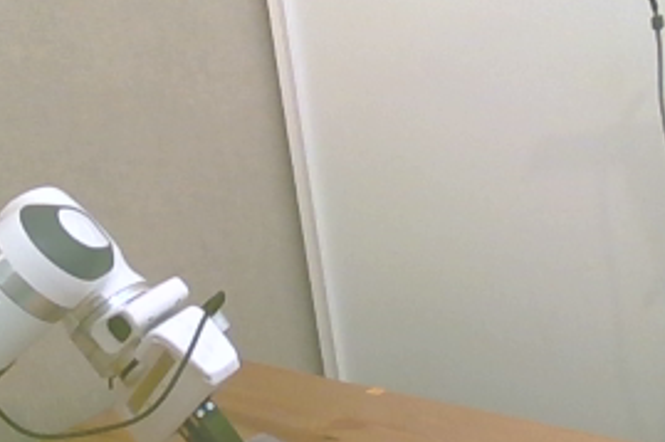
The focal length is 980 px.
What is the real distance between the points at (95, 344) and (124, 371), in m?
0.037
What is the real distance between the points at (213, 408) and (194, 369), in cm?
6.9
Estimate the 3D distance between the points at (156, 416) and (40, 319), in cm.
16.0
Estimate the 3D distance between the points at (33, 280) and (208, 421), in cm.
20.3
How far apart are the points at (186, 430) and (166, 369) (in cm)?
7.6
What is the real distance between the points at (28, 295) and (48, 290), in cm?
1.6
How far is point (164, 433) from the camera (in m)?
0.920
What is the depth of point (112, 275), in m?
0.880
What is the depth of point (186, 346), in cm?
81.9
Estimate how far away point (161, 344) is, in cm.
84.6
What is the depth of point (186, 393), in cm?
85.7
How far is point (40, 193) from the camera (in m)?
0.890
